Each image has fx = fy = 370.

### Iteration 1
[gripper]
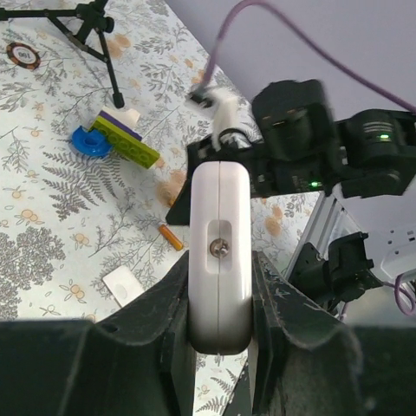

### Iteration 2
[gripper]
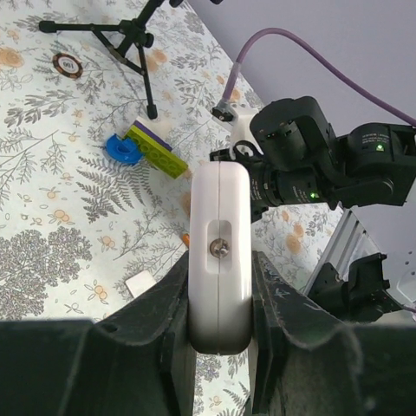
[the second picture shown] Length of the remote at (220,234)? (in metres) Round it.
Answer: 0.05 metres or so.
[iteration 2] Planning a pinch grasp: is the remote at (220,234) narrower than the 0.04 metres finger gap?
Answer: yes
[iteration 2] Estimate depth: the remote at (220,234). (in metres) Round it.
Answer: It's 0.10 metres away.
